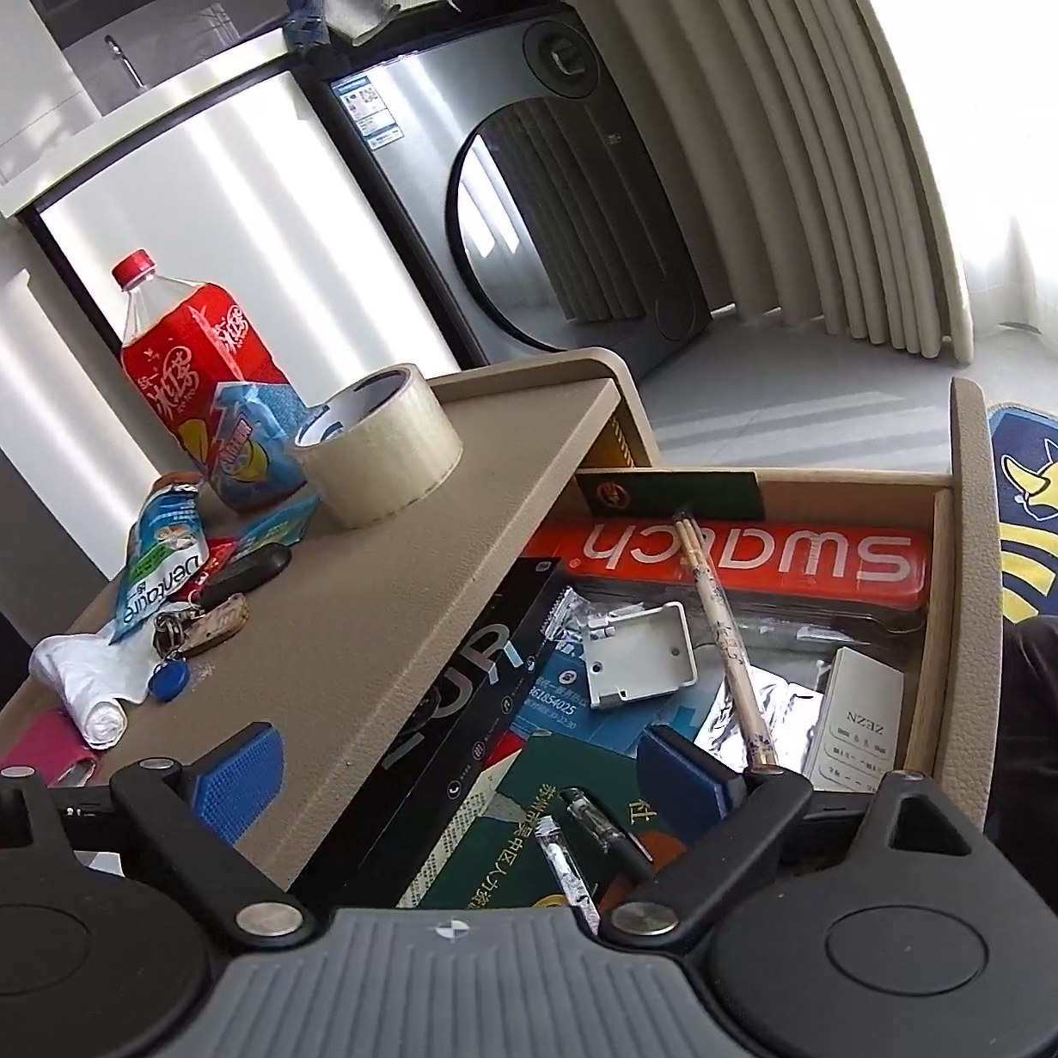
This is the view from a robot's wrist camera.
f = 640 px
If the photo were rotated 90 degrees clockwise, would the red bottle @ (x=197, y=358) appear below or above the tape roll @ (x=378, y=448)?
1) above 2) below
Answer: 1) above
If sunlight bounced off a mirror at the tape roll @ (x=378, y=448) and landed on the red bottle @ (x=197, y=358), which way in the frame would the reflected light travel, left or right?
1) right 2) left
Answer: 2) left
